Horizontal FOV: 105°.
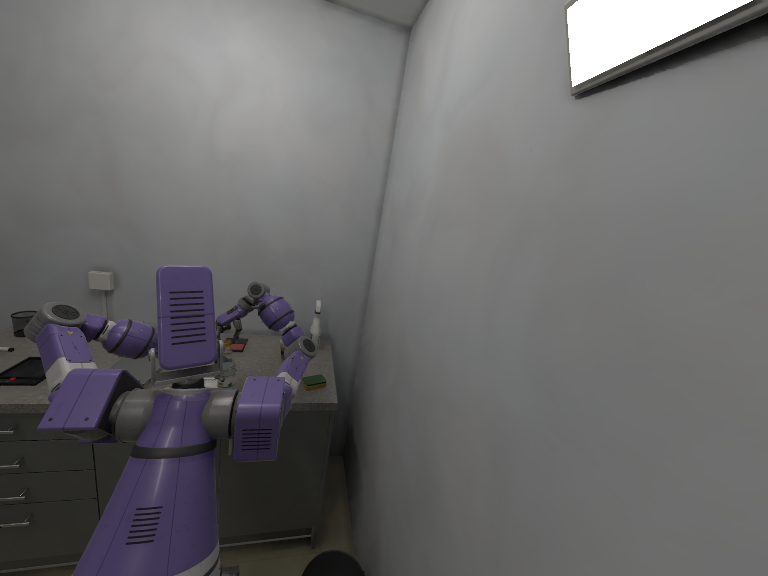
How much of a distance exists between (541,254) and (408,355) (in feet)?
2.176

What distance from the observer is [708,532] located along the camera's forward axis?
280 millimetres

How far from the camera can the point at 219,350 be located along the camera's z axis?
77.4 cm

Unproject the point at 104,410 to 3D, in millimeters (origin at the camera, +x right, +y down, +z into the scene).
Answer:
(-620, 272, 658)

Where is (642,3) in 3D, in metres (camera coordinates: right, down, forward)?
(0.298, -0.327, 0.341)

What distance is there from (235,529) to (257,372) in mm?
739

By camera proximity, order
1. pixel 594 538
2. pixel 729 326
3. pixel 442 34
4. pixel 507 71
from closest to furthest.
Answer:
pixel 729 326 → pixel 594 538 → pixel 507 71 → pixel 442 34

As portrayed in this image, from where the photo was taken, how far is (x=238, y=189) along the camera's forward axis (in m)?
1.502

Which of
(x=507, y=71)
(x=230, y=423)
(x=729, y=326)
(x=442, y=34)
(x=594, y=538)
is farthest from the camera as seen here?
(x=442, y=34)

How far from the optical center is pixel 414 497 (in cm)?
90.8

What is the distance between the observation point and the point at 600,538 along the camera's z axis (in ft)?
1.223

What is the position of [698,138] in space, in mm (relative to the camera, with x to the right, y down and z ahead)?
(336, -160, 317)

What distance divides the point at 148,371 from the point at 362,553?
1.267m

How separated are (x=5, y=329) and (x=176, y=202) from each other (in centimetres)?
95.7

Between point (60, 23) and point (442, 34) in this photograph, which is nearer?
point (442, 34)

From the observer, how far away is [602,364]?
392 mm

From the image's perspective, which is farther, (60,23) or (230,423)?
(60,23)

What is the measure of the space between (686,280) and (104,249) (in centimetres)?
203.5

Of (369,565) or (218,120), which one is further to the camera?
(218,120)

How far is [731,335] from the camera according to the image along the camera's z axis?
0.278m

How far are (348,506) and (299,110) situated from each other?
2214 mm

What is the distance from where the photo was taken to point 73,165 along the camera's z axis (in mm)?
1329

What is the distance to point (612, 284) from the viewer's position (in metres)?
0.389
